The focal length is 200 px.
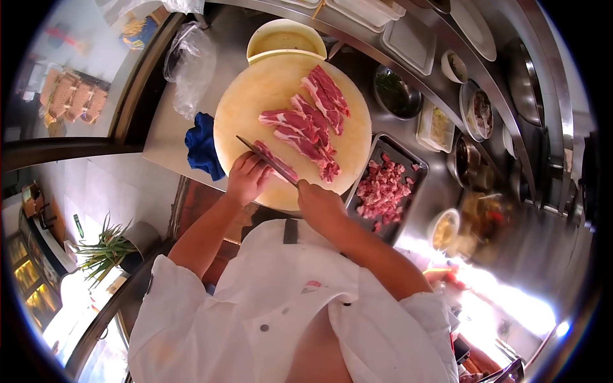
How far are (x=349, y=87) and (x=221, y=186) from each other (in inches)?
19.80

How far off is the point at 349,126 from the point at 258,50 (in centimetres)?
39.7

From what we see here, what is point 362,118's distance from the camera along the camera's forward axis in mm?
564

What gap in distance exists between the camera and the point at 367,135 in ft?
1.89

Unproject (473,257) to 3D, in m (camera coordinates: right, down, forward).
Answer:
(1.071, 0.462, 0.782)

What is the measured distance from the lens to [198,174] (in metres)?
0.56

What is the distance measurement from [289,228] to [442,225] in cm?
72.3

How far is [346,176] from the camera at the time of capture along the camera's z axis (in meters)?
0.58

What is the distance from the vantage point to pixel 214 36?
544 millimetres

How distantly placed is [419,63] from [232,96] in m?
0.54

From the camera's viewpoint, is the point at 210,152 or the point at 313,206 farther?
the point at 210,152

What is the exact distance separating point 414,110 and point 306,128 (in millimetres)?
440

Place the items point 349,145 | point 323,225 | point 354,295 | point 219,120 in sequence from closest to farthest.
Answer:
1. point 354,295
2. point 323,225
3. point 219,120
4. point 349,145

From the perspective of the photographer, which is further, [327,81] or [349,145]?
[349,145]

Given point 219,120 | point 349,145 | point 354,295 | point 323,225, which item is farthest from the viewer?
point 349,145

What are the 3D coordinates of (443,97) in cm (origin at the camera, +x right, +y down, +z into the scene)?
(43.5, -25.6, 43.2)

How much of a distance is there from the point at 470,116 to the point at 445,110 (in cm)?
9.5

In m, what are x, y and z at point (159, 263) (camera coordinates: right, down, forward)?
(-0.251, 0.143, 0.261)

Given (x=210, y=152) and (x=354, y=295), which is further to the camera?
(x=210, y=152)

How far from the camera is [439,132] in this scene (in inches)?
26.51

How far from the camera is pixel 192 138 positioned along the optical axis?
20.70 inches

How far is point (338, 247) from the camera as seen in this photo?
1.215 feet

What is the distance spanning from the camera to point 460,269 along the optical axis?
2197mm
